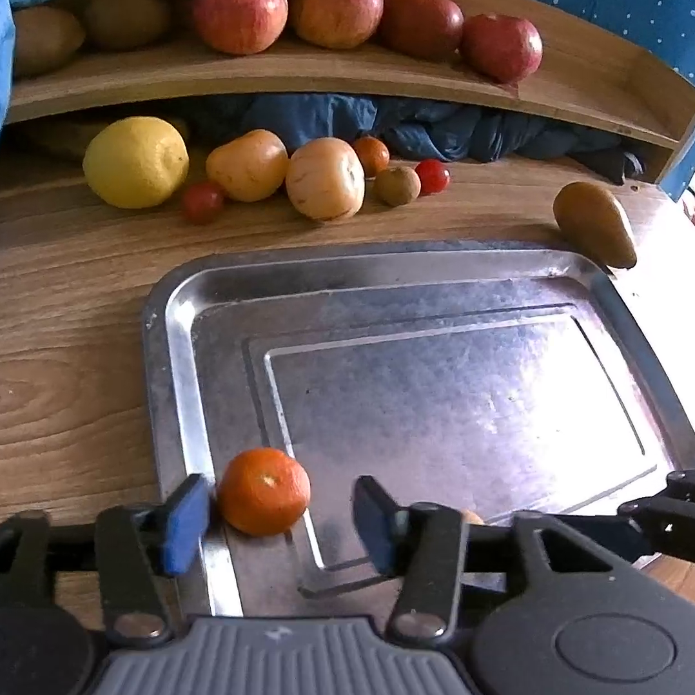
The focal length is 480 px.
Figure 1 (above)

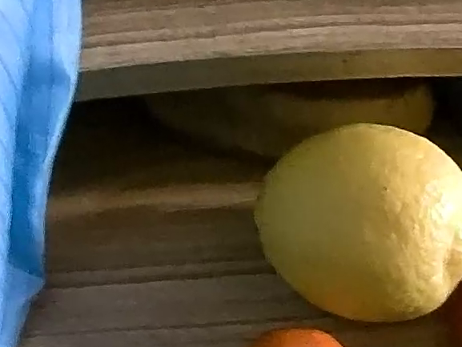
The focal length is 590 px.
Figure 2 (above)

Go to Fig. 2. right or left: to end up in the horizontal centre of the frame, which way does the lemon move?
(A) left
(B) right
(A)
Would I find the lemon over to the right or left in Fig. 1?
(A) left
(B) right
(A)
